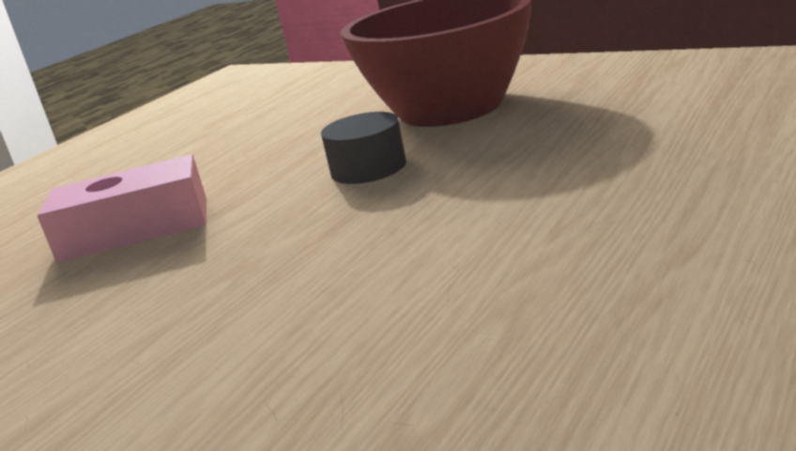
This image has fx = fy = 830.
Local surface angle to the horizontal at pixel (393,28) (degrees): 74
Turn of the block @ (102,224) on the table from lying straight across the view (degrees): 12
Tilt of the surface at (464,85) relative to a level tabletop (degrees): 64
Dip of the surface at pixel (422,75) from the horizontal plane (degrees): 69
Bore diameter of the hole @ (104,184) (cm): 1.7
